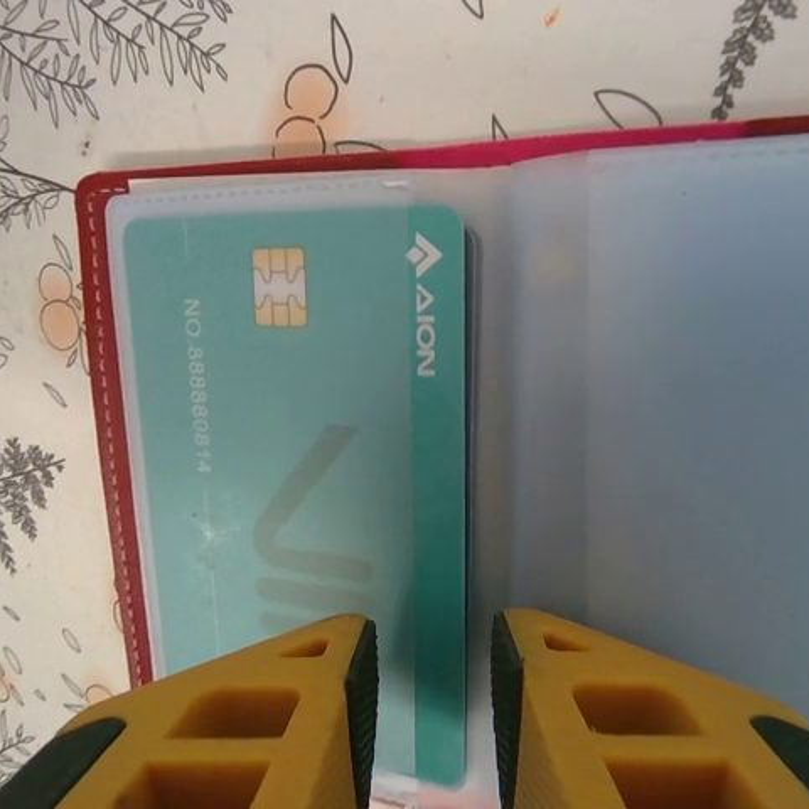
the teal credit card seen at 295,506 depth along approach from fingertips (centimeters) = 1.5
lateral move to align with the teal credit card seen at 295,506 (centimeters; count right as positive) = -2.1
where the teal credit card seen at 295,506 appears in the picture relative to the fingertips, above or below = above
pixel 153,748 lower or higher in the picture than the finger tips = lower
